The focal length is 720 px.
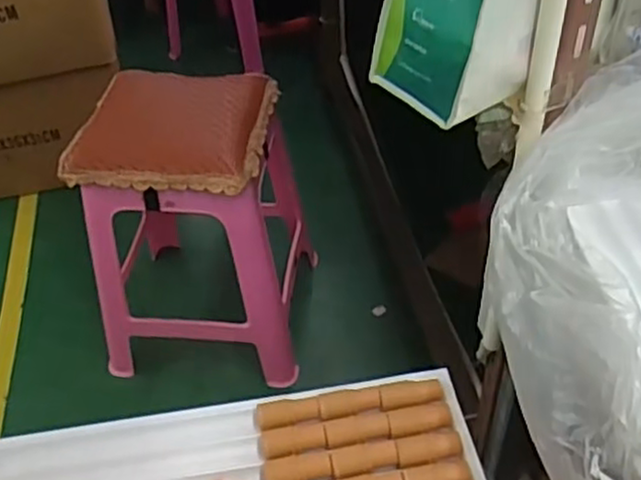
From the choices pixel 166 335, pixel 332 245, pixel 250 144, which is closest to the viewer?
pixel 250 144

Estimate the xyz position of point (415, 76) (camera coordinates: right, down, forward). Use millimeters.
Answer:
(79, -135, 600)

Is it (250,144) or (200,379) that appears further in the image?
(200,379)

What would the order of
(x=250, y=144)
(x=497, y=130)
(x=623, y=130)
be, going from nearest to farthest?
(x=623, y=130), (x=497, y=130), (x=250, y=144)

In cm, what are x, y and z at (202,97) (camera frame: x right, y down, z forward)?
(-19.6, -23.6, 119.5)

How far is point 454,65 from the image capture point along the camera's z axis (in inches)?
22.36

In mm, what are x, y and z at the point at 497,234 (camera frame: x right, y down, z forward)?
(139, -5, 573)

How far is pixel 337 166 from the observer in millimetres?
1667

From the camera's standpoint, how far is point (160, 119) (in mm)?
1162

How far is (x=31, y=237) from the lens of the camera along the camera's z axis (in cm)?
165.7

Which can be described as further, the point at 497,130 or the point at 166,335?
the point at 166,335

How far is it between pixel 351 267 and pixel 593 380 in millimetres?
1130

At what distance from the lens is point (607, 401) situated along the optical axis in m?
0.43

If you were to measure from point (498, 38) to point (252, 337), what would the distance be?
781mm

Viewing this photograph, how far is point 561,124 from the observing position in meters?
0.58

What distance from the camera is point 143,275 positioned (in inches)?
62.12

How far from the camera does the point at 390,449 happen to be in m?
0.63

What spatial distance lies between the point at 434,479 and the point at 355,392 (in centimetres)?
10.7

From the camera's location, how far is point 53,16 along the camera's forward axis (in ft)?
4.77

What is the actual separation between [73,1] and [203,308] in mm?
701

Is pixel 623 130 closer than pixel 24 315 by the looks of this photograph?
Yes

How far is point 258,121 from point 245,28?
103.0 cm

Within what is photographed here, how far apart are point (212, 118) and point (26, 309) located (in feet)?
2.15
